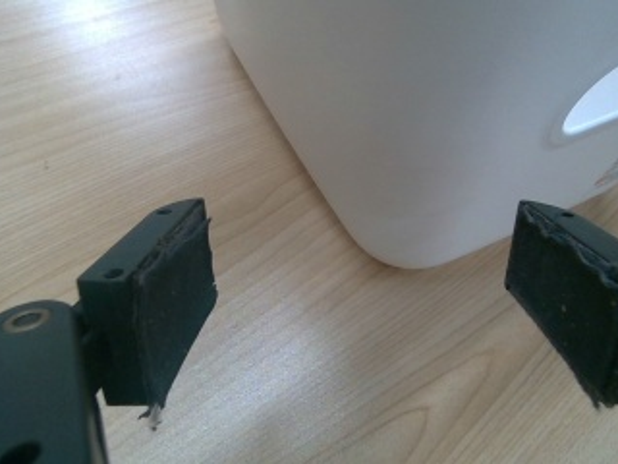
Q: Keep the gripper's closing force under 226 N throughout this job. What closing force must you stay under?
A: 226 N
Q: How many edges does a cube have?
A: A cube has twelve edges.
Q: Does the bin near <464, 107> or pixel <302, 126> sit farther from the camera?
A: Pixel <302, 126>
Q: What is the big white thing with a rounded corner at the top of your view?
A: A white plastic container
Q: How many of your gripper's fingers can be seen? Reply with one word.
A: Two
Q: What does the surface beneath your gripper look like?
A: Light wood grain
